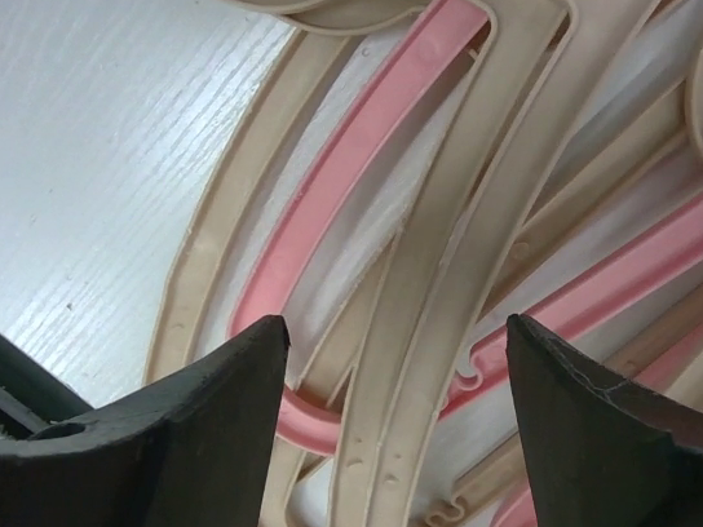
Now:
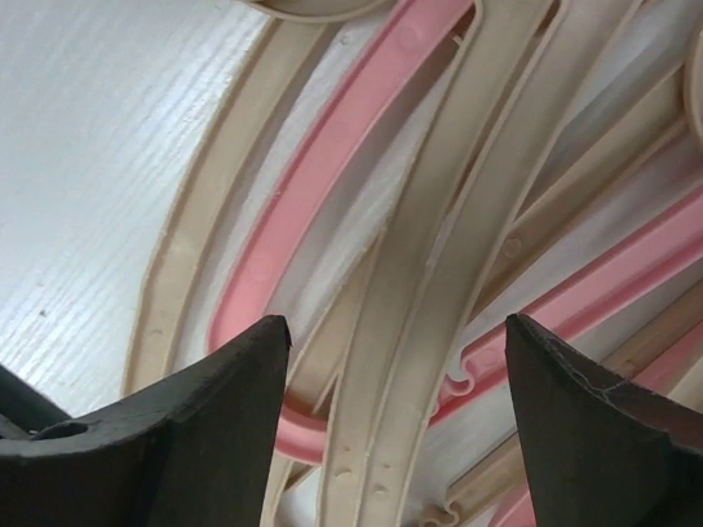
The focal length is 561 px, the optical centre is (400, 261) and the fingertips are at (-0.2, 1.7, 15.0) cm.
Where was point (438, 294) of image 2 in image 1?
[451, 293]
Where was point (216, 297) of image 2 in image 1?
[237, 293]
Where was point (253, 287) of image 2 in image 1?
[274, 283]
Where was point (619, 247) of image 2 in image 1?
[622, 250]
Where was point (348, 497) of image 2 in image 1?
[359, 487]
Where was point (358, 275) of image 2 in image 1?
[374, 274]
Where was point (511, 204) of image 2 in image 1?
[520, 208]
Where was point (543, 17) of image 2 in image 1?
[554, 34]
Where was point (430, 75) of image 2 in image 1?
[446, 87]
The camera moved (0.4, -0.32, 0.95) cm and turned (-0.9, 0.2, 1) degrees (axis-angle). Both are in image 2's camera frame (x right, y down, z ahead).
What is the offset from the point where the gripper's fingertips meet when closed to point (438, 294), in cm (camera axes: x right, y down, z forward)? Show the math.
Same point in image 1: (451, 293)
Lens distortion: small
Without the rotation = (451, 293) rotated by (0.9, -0.2, -1) degrees = (449, 283)
Disparity in x = 449 - 438 = 11 px
Pixels from centre = 449 - 400 = 49 px
Depth = (focal length * move right - pixels from centre * move ahead) / disparity = (561 * 0.4 - 49 * 0.95) / 11 = (224.4 - 46.55) / 11 = 177.85 / 11 = 16.2 cm
Right of the camera = (x - centre x) * depth / focal length = (438 - 400) * 16.2 / 561 = 1.1 cm
Down from the camera = (y - centre y) * depth / focal length = (294 - 261) * 16.2 / 561 = 1.0 cm
Offset = (right, down, depth) - fingertips = (1.1, 1.0, 16.2) - (-0.2, 1.7, 15.0) = (1.3, -0.7, 1.2) cm
Between the fingers? maybe
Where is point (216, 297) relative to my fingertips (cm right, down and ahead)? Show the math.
Same point in image 1: (237, 293)
Lens distortion: small
Without the rotation = (237, 293) rotated by (0.9, -0.2, -1) degrees = (236, 287)
Disparity in x = 236 - 216 = 20 px
Pixels from centre = 236 - 400 = -164 px
Depth = (focal length * move right - pixels from centre * move ahead) / disparity = (561 * 0.4 - (-164) * 0.95) / 20 = (224.4 - (-155.8)) / 20 = 380.2 / 20 = 19.0 cm
Right of the camera = (x - centre x) * depth / focal length = (216 - 400) * 19.0 / 561 = -6.2 cm
Down from the camera = (y - centre y) * depth / focal length = (297 - 261) * 19.0 / 561 = 1.2 cm
Offset = (right, down, depth) - fingertips = (-6.2, 1.2, 19.0) - (-0.2, 1.7, 15.0) = (-6.0, -0.5, 4.0) cm
Between the fingers? no
